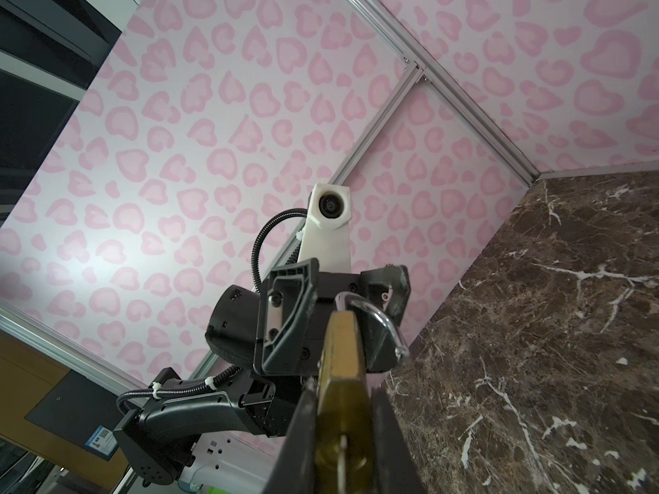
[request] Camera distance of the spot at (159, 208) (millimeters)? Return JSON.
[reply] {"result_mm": 686}
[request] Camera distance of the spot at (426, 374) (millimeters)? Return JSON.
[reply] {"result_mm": 594}
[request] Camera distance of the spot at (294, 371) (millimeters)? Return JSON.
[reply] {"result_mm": 178}
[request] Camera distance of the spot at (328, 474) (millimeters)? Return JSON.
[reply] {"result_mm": 64}
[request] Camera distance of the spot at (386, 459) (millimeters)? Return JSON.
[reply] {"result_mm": 60}
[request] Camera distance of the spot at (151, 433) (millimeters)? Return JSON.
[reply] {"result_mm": 372}
